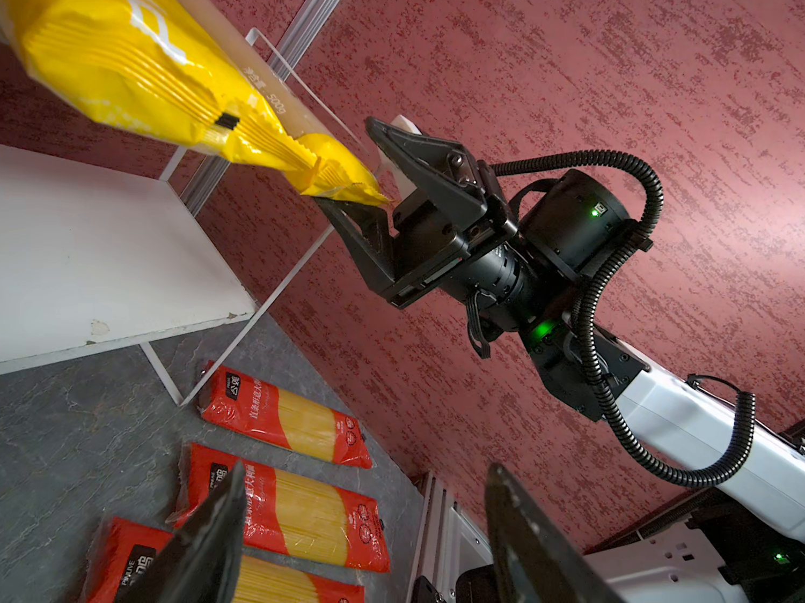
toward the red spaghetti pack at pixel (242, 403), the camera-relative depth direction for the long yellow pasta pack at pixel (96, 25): farther
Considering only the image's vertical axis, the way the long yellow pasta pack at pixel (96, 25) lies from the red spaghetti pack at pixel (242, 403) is up.
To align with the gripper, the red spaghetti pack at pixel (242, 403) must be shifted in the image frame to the right.
